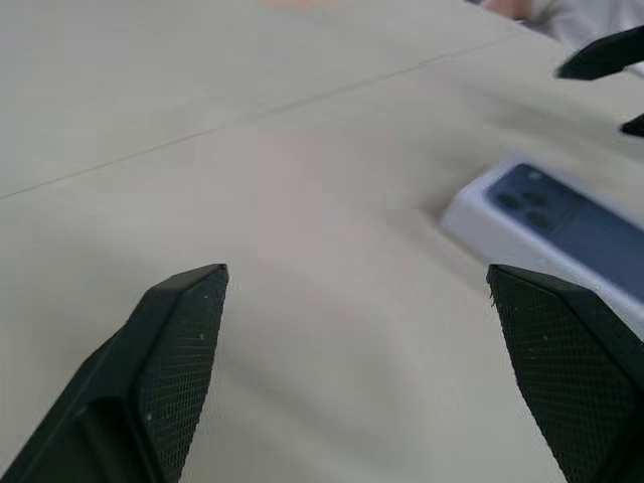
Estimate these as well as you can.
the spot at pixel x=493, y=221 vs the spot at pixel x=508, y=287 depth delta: 5 inches
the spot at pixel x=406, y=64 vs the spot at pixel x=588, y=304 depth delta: 13 inches
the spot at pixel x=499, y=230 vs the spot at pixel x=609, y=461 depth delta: 6 inches
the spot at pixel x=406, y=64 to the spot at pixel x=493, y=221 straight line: 10 inches
